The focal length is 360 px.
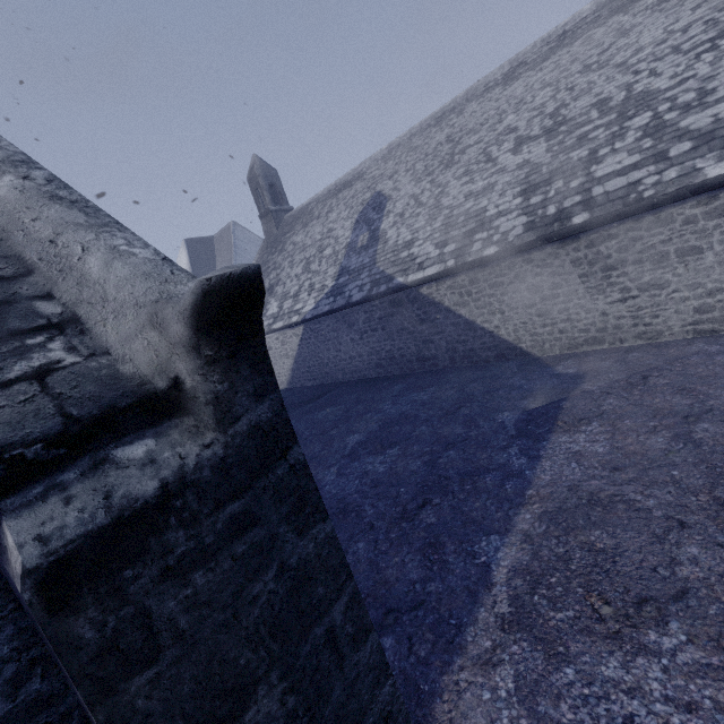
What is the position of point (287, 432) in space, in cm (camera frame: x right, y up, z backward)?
(-42, -40, -206)

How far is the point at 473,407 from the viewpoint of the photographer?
768 cm

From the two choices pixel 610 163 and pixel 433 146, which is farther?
pixel 433 146

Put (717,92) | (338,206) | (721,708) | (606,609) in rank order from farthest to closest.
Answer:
(338,206) > (717,92) > (606,609) > (721,708)

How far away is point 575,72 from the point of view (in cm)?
1037

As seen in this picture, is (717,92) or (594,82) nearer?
(717,92)

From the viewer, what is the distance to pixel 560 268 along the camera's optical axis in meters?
8.45

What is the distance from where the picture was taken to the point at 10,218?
236 cm

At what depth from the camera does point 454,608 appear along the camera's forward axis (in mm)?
3359

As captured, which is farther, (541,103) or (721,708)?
(541,103)

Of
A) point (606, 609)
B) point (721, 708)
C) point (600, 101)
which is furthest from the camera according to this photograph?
point (600, 101)

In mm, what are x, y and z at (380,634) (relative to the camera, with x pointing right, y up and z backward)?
(173, -2522, -3355)

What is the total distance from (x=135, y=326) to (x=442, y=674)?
11.0 feet

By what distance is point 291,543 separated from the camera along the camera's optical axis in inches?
77.2

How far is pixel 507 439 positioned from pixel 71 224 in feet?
19.6

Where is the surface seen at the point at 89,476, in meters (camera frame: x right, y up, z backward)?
(-1.13, -0.48, -1.50)

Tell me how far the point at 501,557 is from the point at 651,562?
1.25 m

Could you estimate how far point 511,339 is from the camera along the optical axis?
974 centimetres

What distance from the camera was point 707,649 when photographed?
2.44m

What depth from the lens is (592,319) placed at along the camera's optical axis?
840 centimetres

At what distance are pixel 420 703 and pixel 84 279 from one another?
12.1 feet

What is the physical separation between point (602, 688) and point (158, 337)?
11.6 ft

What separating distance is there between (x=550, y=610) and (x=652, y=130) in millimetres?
9494
